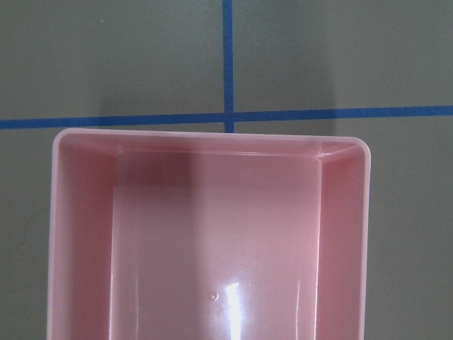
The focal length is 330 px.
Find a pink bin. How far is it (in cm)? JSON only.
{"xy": [191, 236], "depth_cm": 35.3}
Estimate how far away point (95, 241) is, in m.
0.32
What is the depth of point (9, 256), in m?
0.37
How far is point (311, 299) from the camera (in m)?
0.35
